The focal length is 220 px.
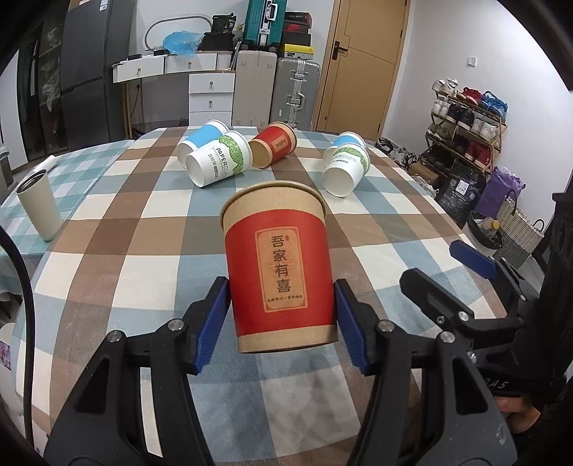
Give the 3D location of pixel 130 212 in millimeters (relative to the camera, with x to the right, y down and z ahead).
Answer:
(-206, -18, 248)

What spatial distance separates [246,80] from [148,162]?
55.44 inches

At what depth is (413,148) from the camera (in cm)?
200.1

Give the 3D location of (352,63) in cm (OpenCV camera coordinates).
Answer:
(76.5, -174.4, 182.1)

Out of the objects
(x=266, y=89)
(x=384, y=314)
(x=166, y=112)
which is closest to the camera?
(x=384, y=314)

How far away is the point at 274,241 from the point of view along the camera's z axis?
0.105 meters

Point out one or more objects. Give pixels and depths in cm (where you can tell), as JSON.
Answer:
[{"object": "checked table", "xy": [143, 251], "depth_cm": 20.6}, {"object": "beige tumbler", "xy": [37, 204]}]

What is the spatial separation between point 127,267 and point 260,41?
176.4cm

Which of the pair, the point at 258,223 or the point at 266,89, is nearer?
the point at 258,223

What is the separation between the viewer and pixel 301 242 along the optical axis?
0.351ft

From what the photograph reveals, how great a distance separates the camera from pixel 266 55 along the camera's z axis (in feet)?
4.197

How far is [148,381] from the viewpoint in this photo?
11.2cm

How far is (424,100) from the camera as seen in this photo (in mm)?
1698

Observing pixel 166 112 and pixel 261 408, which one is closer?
pixel 261 408

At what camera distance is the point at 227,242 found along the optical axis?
0.120m

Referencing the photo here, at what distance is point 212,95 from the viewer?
4.604 ft

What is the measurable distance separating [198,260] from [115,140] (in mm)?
1990

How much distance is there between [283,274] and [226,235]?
45 millimetres
